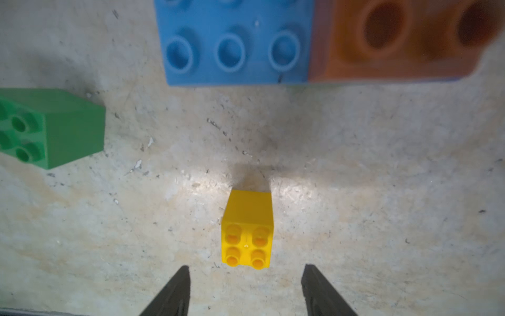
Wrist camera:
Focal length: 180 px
> In the camera's image, would moving the green brick at (x=51, y=123) straight to the left head it toward the yellow brick at (x=248, y=218)?
(A) no
(B) yes
(A) no
> Would `dist(the yellow brick at (x=248, y=218)) < dist(the blue brick at (x=228, y=42))` evaluate to true, with dist measured from the camera?
(A) no
(B) yes
(A) no
> Sweeping the blue brick at (x=228, y=42) closer to the green brick at (x=51, y=123): fingers go on which side of the blue brick at (x=228, y=42), right or left, in the camera view?
(A) left
(B) right
(B) right
> Which statement about distance from the camera is false: the yellow brick at (x=248, y=218) is nearer or the blue brick at (x=228, y=42) is nearer?
(A) the blue brick is nearer
(B) the yellow brick is nearer
(B) the yellow brick is nearer
